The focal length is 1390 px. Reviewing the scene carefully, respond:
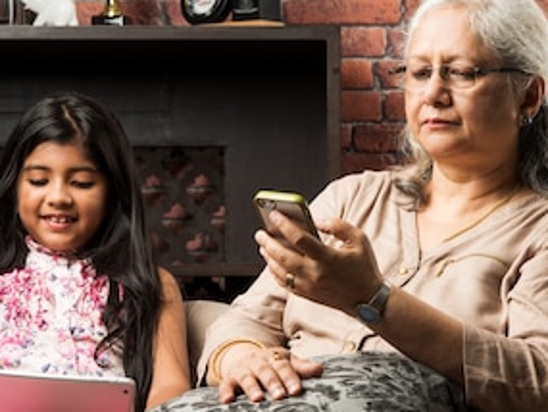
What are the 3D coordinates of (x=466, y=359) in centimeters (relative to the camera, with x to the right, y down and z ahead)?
(25, 20, 180)

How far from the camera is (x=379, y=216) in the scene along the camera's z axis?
2.20m

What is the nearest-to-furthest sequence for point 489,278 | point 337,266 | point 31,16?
point 337,266 → point 489,278 → point 31,16

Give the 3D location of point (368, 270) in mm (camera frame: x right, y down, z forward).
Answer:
(117, 80, 1725)

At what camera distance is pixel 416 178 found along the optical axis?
2.26 metres

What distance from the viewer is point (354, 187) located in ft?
7.45

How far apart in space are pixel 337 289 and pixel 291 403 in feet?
0.51

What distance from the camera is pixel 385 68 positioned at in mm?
3308

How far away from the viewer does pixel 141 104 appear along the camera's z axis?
10.8 ft

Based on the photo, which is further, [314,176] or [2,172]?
[314,176]

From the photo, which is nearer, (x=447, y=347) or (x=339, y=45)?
(x=447, y=347)

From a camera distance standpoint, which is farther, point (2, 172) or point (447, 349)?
point (2, 172)

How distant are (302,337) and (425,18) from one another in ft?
1.71

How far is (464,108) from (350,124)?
1.24m

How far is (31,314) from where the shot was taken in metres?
2.58

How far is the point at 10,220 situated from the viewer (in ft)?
8.92

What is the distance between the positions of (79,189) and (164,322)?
0.98ft

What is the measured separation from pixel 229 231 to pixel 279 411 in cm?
164

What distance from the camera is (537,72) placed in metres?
2.12

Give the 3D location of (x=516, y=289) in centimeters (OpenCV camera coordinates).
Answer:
(34, 12, 196)

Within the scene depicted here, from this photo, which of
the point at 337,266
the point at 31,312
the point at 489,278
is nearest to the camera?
the point at 337,266

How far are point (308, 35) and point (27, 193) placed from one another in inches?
28.7

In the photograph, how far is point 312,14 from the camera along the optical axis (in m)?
3.30
